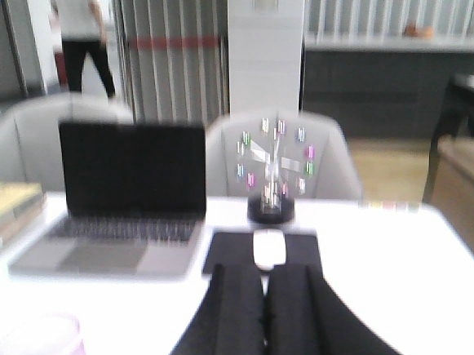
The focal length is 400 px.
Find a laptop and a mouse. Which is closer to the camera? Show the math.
Laptop: at (135, 175), depth ≈ 84.2 cm
Mouse: at (269, 246), depth ≈ 72.8 cm
Compare the depths: 72.8 < 84.2
Closer: mouse
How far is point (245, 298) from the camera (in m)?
0.099
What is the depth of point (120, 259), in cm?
71.5
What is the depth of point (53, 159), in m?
1.218
